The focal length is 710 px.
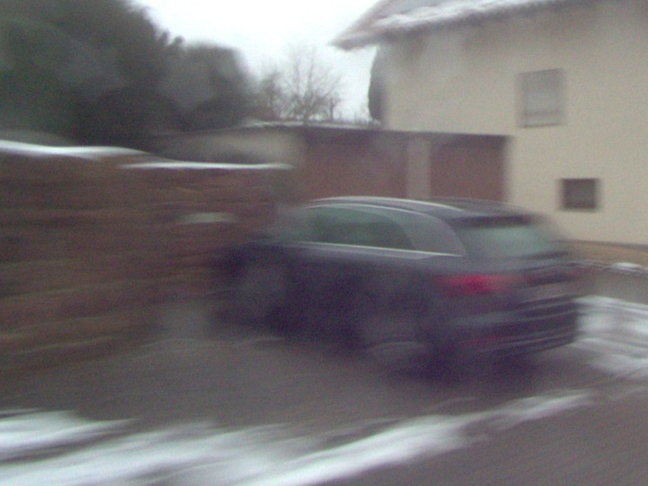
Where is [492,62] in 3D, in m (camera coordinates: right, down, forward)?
(4.30, -4.40, 17.34)

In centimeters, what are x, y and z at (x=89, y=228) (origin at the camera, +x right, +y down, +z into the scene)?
(-196, -13, 631)

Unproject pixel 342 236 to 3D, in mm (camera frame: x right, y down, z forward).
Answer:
(192, -58, 6576)

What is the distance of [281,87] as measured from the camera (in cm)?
6832

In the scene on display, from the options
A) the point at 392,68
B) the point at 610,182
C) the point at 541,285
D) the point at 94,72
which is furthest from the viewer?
the point at 392,68

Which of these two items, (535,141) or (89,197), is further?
(535,141)

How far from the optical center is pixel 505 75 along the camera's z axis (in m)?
17.1

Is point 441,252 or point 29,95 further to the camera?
point 29,95

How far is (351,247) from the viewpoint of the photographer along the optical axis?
20.7 feet

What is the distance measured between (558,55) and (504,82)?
1586 millimetres

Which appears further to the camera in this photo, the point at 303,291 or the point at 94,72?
the point at 94,72

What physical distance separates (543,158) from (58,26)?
36.5 ft

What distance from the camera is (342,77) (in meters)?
69.7

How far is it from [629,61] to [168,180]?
10.6m

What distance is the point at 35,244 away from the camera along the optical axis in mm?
6020

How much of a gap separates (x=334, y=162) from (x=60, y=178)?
18.4ft

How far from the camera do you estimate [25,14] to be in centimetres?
948

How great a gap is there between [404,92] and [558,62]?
4934 mm

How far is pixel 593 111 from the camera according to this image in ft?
50.6

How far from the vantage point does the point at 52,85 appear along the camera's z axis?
8598 millimetres

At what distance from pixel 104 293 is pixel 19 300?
678 millimetres

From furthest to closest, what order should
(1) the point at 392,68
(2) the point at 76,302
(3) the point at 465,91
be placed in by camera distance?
(1) the point at 392,68 → (3) the point at 465,91 → (2) the point at 76,302

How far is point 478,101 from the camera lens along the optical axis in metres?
17.8
